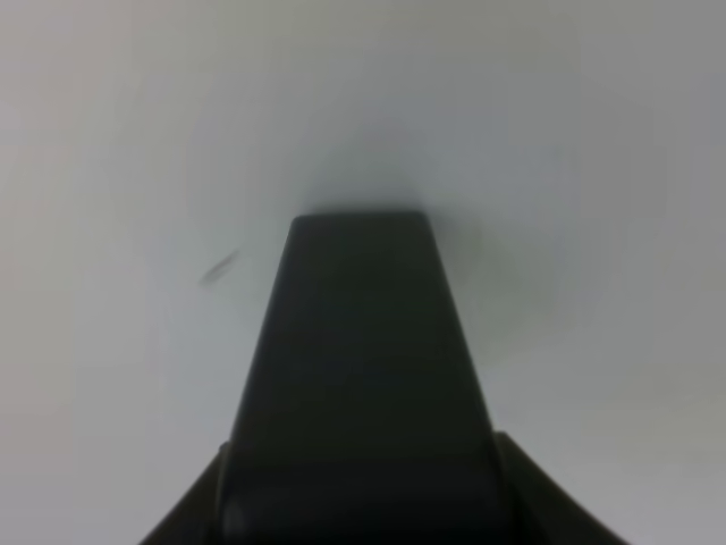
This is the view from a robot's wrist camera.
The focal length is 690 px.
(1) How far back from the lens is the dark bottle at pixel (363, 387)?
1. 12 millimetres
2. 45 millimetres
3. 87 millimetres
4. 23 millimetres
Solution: 3
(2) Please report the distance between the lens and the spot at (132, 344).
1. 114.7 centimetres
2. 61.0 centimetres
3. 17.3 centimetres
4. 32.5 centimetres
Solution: 3
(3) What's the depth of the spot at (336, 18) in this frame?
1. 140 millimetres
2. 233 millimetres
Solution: 1
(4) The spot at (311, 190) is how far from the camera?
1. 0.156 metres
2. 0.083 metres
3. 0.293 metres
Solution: 1
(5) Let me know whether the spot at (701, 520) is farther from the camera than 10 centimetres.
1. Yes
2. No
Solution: 1
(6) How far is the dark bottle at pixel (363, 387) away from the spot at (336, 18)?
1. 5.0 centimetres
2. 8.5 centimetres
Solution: 2
